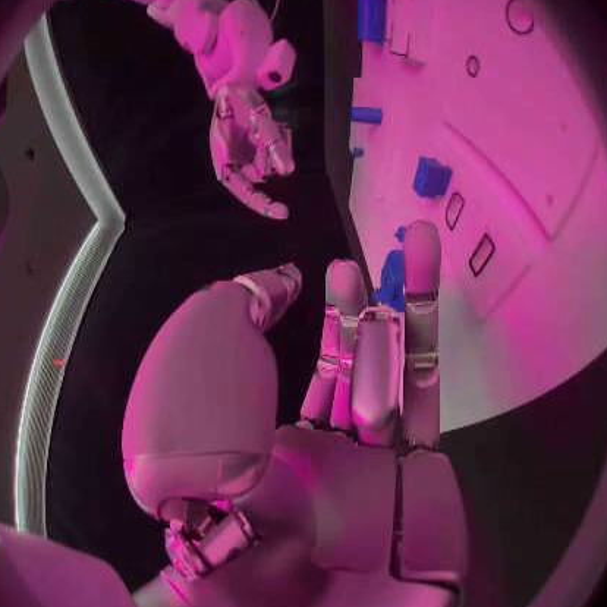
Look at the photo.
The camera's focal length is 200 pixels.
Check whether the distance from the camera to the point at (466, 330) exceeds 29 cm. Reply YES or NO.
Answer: NO
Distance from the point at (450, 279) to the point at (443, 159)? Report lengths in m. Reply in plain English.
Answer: In the real scene, the point at (443, 159) and the point at (450, 279) are separated by 0.079 m, point to point.
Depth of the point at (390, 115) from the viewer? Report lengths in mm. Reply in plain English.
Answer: The distance between the lens and the point at (390, 115) is 185 mm.
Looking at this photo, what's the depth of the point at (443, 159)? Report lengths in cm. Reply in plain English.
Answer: Looking through the camera, the point at (443, 159) is about 12.3 cm away.
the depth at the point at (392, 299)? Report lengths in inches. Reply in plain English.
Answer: Along the camera's viewing axis, the point at (392, 299) is 9.1 in out.
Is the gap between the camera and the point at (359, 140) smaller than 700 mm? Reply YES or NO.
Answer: YES
